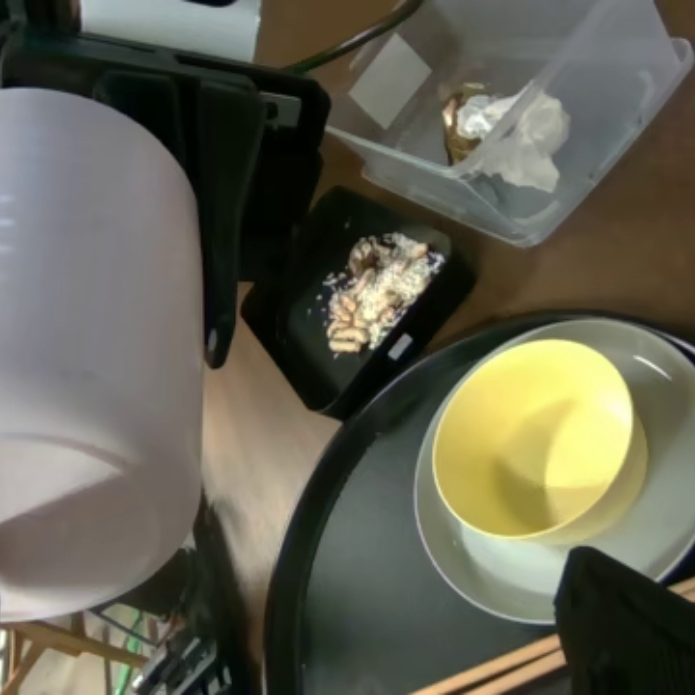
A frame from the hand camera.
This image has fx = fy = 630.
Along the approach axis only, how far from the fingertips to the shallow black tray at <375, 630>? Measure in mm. About 235 mm
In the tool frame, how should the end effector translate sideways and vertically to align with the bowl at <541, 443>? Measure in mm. Right 167 mm and down 147 mm
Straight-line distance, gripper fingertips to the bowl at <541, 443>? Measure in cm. About 34.2 cm
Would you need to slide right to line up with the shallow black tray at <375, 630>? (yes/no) Yes
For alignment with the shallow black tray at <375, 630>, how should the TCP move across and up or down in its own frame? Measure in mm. Right 68 mm and down 282 mm
